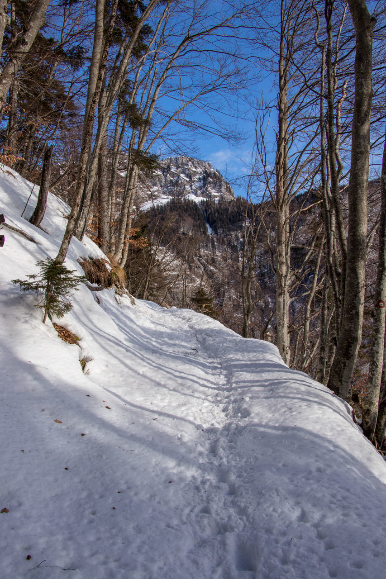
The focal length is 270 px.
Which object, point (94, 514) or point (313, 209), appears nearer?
point (94, 514)

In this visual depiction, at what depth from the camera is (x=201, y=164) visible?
1203 centimetres

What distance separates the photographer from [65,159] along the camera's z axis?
46.1ft

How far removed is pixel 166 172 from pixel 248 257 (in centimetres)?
638

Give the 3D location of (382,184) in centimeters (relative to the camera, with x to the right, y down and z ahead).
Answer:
(299, -166, 432)

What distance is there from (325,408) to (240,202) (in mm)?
12874

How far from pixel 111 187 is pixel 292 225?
729 cm

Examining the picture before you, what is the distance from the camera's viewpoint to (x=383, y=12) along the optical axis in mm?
4633

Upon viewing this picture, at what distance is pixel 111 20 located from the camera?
7.97 metres

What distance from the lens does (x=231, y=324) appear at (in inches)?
952

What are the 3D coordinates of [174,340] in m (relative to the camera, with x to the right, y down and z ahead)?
(-0.49, 1.39, 7.47)

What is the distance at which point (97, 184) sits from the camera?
12.4m

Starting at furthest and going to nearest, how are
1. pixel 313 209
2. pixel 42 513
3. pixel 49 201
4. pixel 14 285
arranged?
1. pixel 313 209
2. pixel 49 201
3. pixel 14 285
4. pixel 42 513

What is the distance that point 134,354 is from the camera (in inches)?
214

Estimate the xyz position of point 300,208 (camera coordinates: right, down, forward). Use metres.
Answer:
(3.14, -2.35, 7.98)

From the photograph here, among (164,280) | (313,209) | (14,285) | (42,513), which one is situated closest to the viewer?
(42,513)

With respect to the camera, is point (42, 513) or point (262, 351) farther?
point (262, 351)

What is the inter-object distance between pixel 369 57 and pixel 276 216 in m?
3.80

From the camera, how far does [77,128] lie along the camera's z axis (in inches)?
484

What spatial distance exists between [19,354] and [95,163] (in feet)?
21.5

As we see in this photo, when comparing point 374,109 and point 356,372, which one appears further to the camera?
point 356,372

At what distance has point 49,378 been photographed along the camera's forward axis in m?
3.01

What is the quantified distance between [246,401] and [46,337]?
2.91 metres
